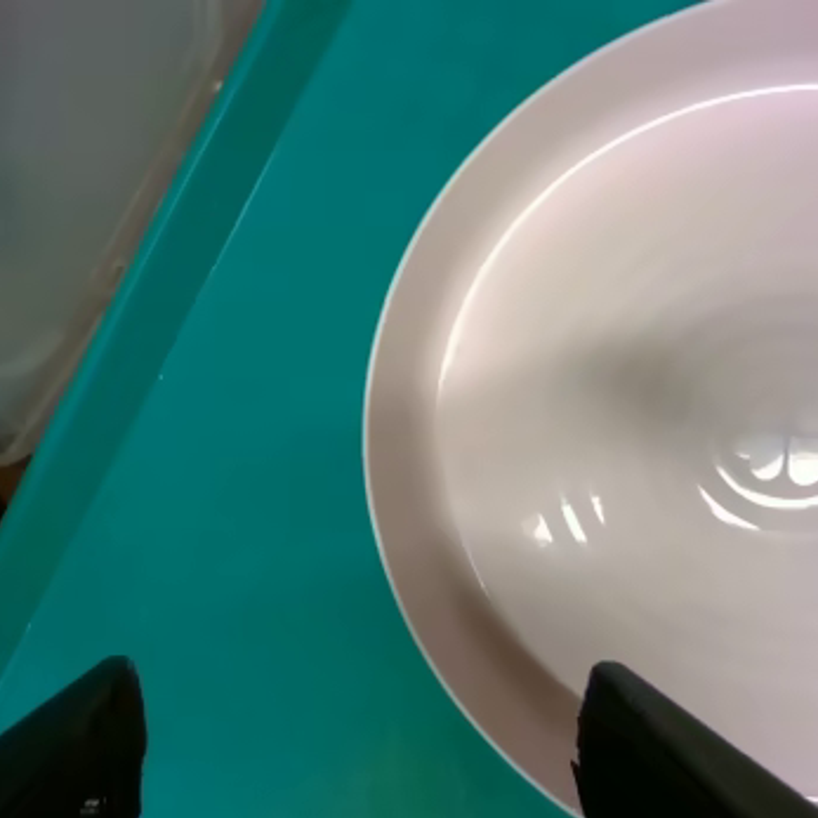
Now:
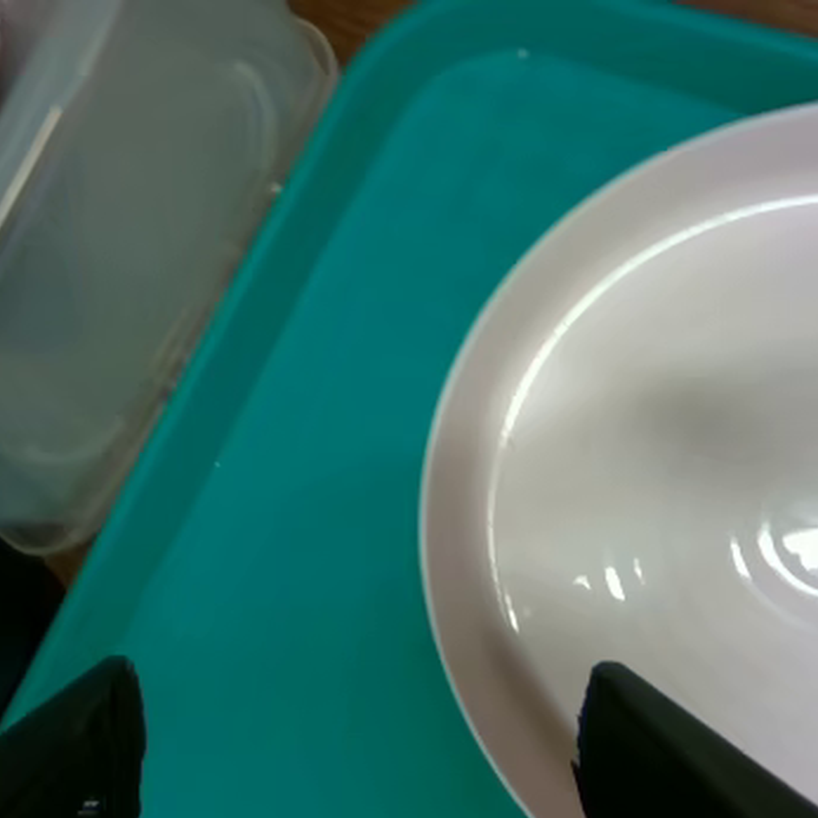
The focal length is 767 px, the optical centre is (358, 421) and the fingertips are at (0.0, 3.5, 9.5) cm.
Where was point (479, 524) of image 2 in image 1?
[430, 479]
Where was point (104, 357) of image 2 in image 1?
[38, 264]
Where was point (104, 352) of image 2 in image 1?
[38, 258]
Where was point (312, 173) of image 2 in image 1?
[253, 69]
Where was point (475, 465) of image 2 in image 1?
[417, 418]
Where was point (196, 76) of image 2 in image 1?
out of view
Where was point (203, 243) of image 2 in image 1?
[142, 145]
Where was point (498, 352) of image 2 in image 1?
[440, 285]
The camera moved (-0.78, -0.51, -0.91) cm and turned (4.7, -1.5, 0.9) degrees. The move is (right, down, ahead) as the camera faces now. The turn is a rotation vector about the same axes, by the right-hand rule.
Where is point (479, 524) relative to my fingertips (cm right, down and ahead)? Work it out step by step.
Same point in image 1: (430, 479)
Lens distortion: small
Corrected for the turn = (430, 479) rotated by (-4.7, 1.5, -0.9) degrees = (453, 542)
Disparity in x = 453 - 479 = -26 px
Pixels from centre = 453 - 358 = 95 px
Depth = (focal length * move right - pixels from centre * move ahead) / disparity = (767 * (-0.78) - 95 * (-0.91)) / (-26) = (-598.26 - (-86.45)) / (-26) = -511.81 / (-26) = 19.7 cm
Right of the camera = (x - centre x) * depth / focal length = (479 - 358) * 19.7 / 767 = 3.1 cm
Down from the camera = (y - centre y) * depth / focal length = (524 - 421) * 19.7 / 767 = 2.6 cm
From the fingertips = (right, down, depth) - fingertips = (3.1, 2.6, 19.7) - (0.0, 3.5, 9.5) = (3.1, -0.9, 10.2) cm
Between the fingers? no
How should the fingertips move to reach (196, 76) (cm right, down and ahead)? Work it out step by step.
Same point in image 1: out of view, so can't triangulate
Depth by eye ≈ 19.3 cm
Right of the camera = (x - centre x) * depth / focal length = (196 - 358) * 19.3 / 767 = -4.1 cm
Down from the camera = (y - centre y) * depth / focal length = (76 - 421) * 19.3 / 767 = -8.7 cm
From the fingertips = (right, down, depth) - fingertips = (-4.1, -8.7, 19.3) - (0.0, 3.5, 9.5) = (-4.1, -12.2, 9.8) cm
Between the fingers? no
